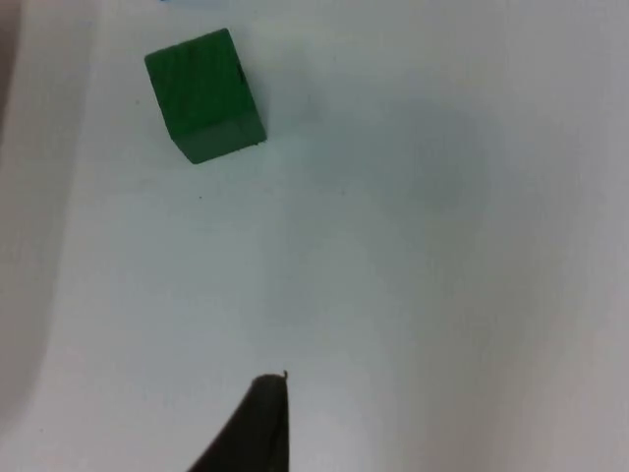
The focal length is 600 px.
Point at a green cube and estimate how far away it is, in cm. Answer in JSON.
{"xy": [198, 76], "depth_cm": 32.7}
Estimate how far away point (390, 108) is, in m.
0.371
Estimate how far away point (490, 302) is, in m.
0.349
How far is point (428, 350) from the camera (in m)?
0.346
